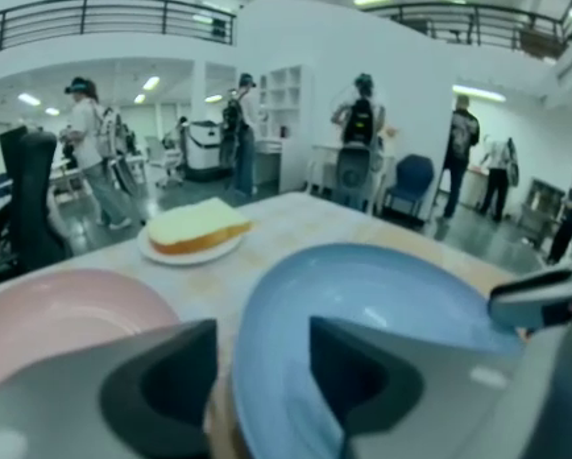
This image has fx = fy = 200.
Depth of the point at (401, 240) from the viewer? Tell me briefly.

The point at (401, 240) is at a depth of 13.5 in.

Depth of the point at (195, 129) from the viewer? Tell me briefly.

The point at (195, 129) is at a depth of 111.8 in.

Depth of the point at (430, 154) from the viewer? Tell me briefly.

The point at (430, 154) is at a depth of 77.5 in.

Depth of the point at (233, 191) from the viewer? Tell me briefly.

The point at (233, 191) is at a depth of 112.1 in.

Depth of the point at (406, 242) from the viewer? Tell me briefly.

The point at (406, 242) is at a depth of 13.4 in.

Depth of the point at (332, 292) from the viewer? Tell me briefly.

The point at (332, 292) is at a depth of 7.6 in.

